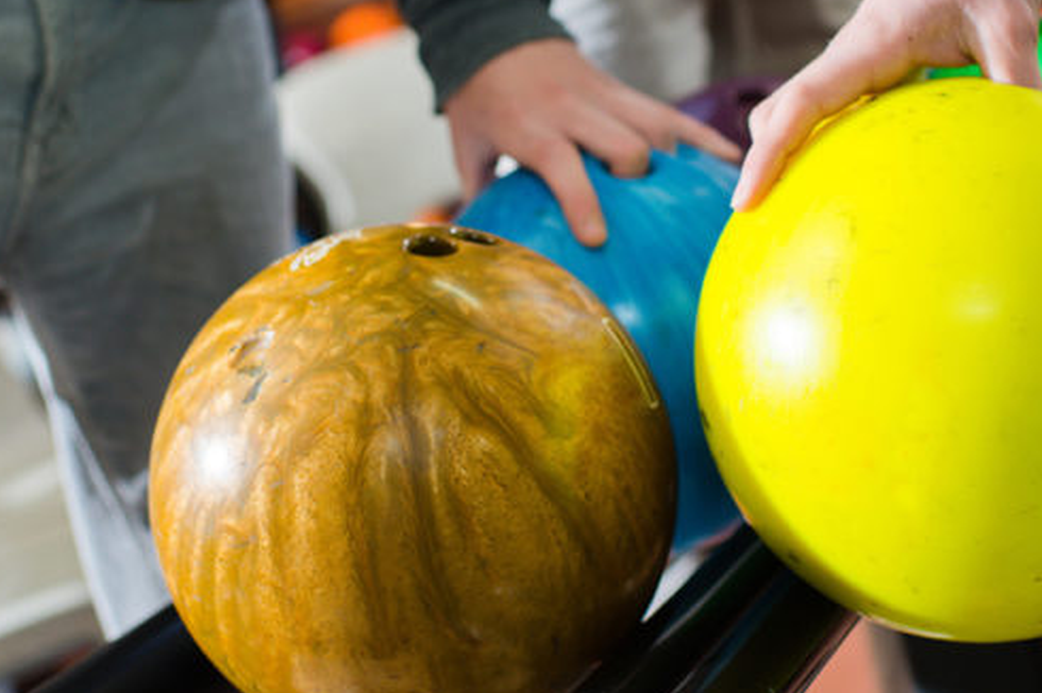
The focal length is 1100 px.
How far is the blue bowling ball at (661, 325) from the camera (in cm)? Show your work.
Edges: (505, 174), (735, 524)
Actual size: about 26.1 cm
Apparent size = sqrt((735 - 505)^2 + (524 - 174)^2) = 419 px
Depth = focal length * actual size / apparent size = 1100 * 26.1 / 419 = 68.5 cm
